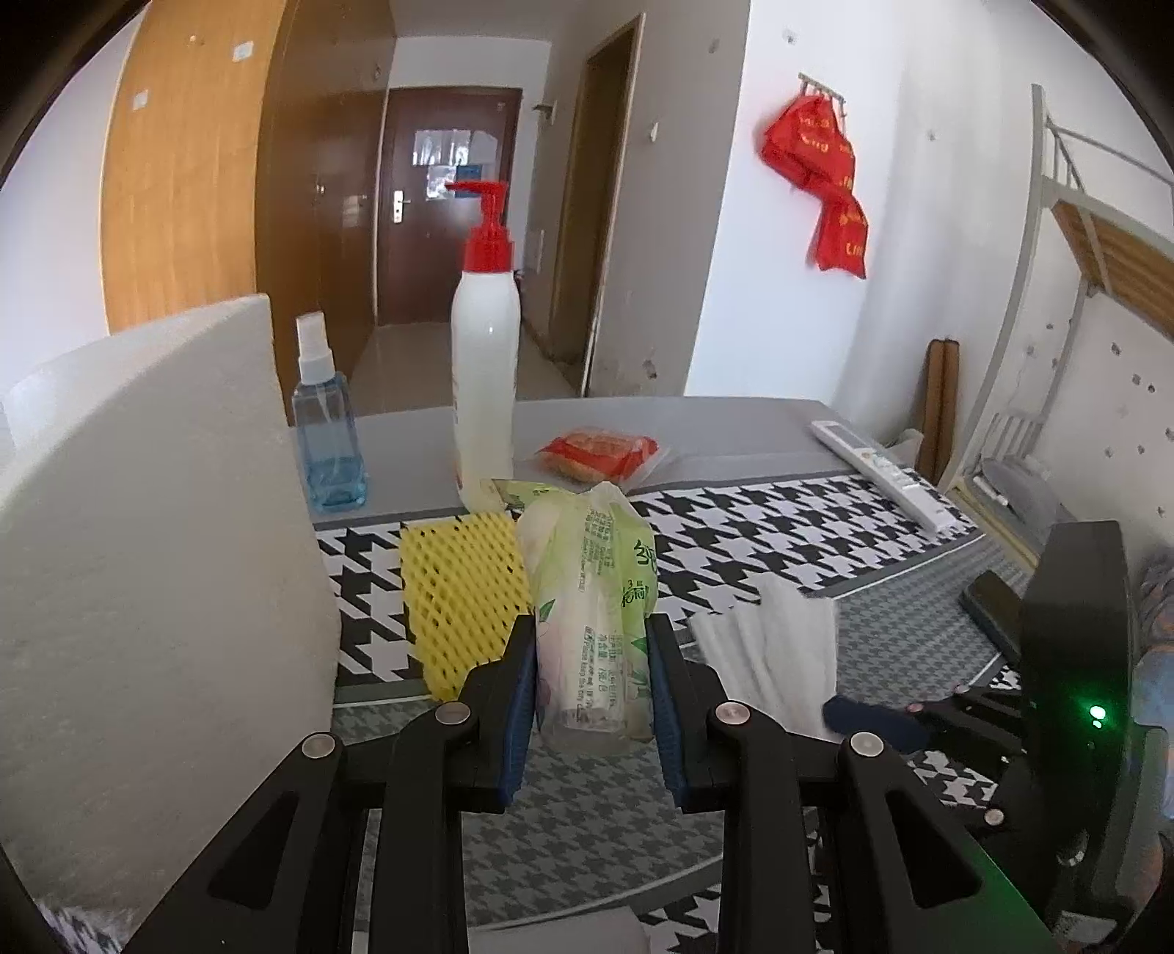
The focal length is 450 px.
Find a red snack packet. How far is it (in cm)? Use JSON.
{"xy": [599, 452], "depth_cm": 32.4}
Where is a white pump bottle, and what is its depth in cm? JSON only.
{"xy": [483, 366], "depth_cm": 22.6}
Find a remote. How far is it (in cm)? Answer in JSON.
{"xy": [885, 473], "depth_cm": 37.6}
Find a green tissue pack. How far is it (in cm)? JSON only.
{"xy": [594, 616], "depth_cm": 10.6}
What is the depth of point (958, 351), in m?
1.615
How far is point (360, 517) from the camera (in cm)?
26.8
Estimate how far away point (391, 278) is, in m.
2.994
